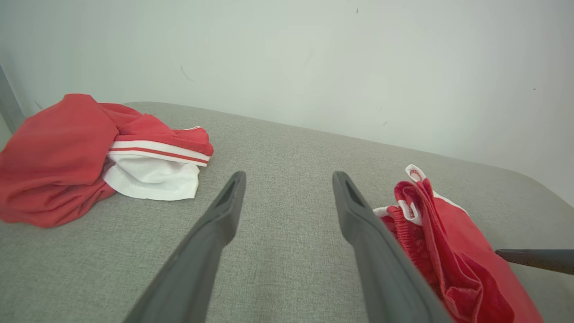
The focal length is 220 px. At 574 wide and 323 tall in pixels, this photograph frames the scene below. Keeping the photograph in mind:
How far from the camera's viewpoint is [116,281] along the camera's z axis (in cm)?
16.1

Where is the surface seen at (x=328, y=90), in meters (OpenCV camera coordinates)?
(0.113, -0.168, 0.572)

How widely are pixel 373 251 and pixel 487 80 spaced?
73.7 centimetres

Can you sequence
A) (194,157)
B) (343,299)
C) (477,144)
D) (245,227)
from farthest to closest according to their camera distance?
(477,144), (194,157), (245,227), (343,299)

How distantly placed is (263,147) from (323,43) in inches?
13.10

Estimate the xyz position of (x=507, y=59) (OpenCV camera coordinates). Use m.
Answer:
(0.566, -0.242, 0.525)

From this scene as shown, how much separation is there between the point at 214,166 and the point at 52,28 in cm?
62.0

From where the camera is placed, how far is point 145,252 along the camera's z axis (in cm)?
18.1

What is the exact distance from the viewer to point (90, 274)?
0.160 meters

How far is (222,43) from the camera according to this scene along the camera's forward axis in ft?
1.699

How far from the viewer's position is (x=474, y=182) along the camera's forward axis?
39.6cm

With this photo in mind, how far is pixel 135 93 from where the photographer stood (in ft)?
1.899

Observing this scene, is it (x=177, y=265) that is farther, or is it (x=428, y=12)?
(x=428, y=12)

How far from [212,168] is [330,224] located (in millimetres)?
157

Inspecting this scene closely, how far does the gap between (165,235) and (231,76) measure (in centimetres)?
45.3

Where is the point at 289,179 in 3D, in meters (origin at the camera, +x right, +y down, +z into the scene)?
(0.005, 0.032, 0.284)

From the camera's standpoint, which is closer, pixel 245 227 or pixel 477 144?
pixel 245 227

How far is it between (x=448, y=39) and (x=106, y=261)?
0.726 meters

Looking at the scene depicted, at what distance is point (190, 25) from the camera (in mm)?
499

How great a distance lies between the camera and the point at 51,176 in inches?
6.94

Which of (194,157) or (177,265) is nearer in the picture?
(177,265)

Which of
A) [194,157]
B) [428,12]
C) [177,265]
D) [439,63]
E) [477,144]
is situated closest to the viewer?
[177,265]

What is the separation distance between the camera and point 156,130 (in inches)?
9.61
